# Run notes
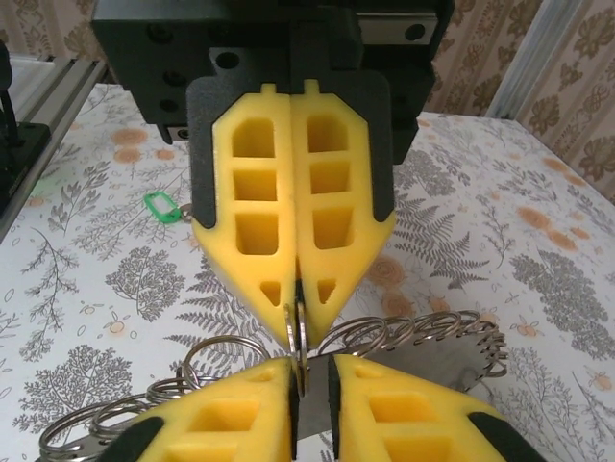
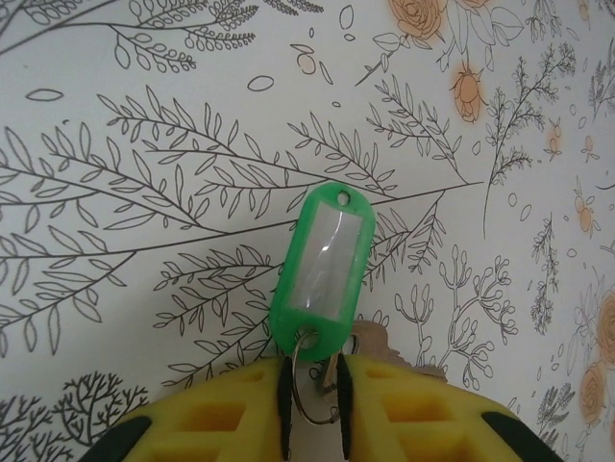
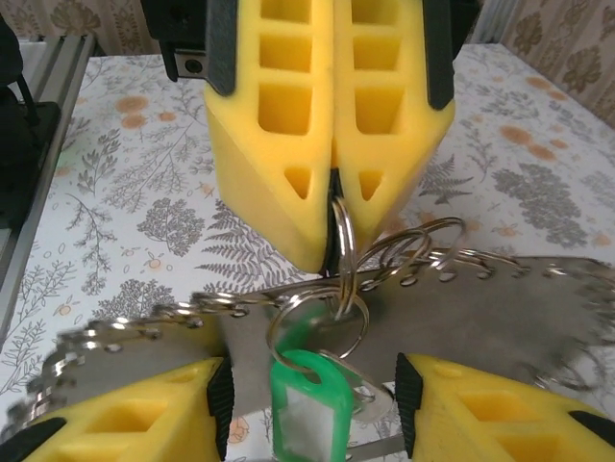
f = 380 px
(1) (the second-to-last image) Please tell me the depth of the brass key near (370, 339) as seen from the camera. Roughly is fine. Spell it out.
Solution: one hundred eight millimetres
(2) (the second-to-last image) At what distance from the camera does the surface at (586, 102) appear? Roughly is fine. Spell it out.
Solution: two hundred two millimetres
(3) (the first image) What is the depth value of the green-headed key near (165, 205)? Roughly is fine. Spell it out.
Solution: three hundred sixty-three millimetres
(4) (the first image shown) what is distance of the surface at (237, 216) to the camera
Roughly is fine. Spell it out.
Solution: ninety-one millimetres
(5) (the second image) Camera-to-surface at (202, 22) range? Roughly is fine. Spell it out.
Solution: eighty-nine millimetres
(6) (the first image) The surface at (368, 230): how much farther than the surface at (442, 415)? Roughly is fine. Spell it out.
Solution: thirty-two millimetres
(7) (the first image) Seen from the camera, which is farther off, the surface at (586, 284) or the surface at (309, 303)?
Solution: the surface at (586, 284)
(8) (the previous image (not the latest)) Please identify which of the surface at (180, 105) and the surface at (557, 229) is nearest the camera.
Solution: the surface at (180, 105)
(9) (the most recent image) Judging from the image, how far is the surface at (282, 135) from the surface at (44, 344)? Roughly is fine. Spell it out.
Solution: two hundred eighty-two millimetres
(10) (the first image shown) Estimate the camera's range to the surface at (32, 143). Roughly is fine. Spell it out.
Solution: three hundred eighty-six millimetres
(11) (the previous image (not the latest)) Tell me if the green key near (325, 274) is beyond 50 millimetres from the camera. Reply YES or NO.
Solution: YES
